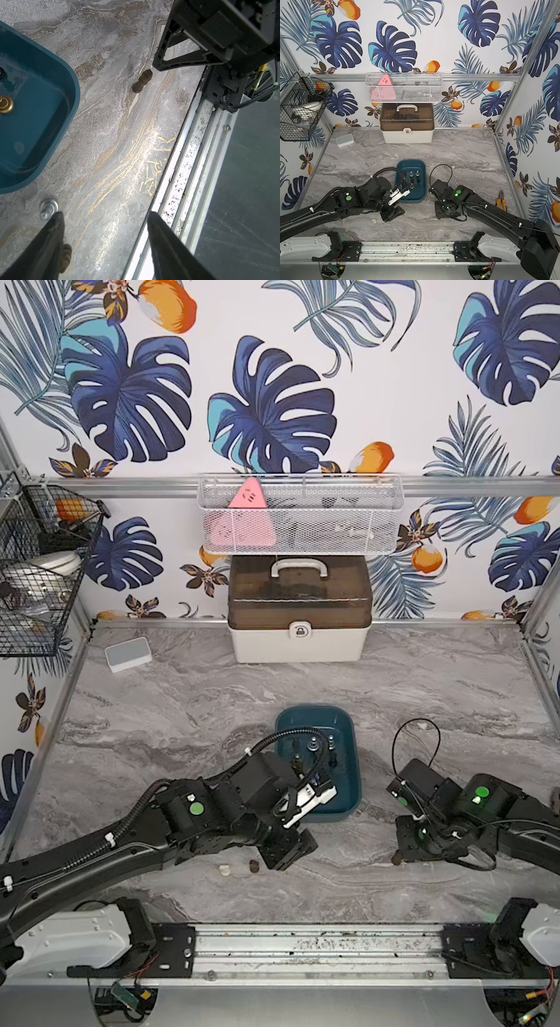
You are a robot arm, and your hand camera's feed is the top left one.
The metal rail at (189,157) sits 11.5 inches from the camera.
The vector from pixel (118,83) to the metal rail at (189,157) has a length of 6.7 inches.
In camera coordinates, pixel (113,193) has a depth of 9.4 inches.
Pixel (12,201) is at a depth of 7.4 inches.
